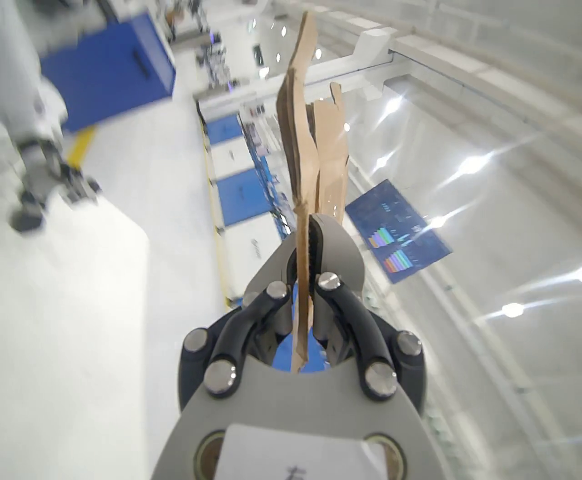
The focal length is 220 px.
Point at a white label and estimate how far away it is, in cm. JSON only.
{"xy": [298, 455], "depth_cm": 4.4}
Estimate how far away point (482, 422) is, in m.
3.557
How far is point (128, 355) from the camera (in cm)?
58.5
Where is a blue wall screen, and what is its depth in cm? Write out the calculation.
Location: (395, 232)
Edges: (370, 189), (422, 268)
Size in the image = √((422 − 370)² + (268 − 189)²) = 95 px
Actual size ≈ 185.2 cm
Distance = focal length × actual size ÷ size in the image = 220 × 185.2 ÷ 95 = 428.9 cm
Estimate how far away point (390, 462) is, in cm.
4.4
